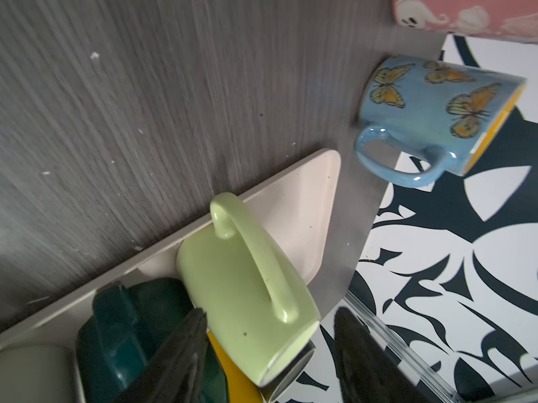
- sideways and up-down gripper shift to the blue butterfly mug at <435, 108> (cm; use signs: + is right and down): 15.1, -6.1
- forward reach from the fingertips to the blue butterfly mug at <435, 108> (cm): 14.7
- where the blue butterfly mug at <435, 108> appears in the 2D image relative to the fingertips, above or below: above
